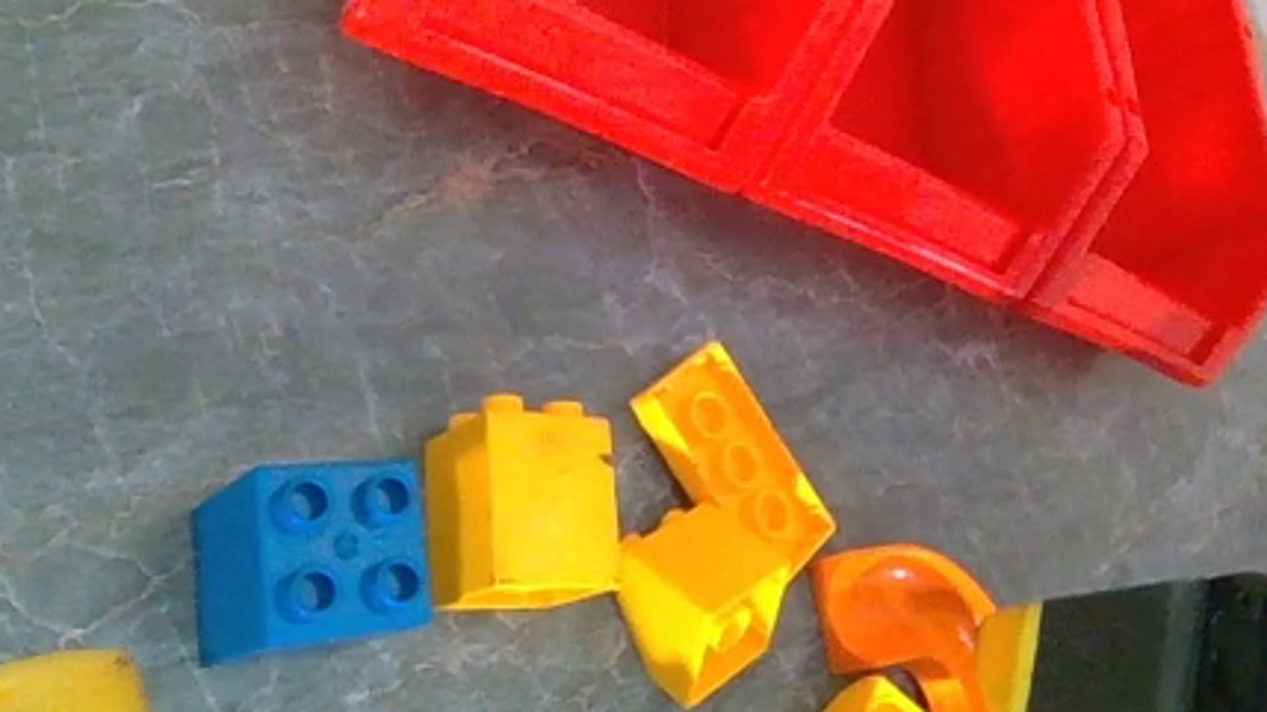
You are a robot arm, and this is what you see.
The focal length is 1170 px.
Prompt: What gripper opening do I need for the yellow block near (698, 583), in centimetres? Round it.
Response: 4 centimetres

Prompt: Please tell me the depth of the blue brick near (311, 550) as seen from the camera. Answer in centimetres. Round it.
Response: 21 centimetres

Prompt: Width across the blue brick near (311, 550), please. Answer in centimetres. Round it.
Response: 3 centimetres

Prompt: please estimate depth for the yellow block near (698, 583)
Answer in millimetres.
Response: 277 millimetres

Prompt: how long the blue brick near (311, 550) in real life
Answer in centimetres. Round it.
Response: 5 centimetres

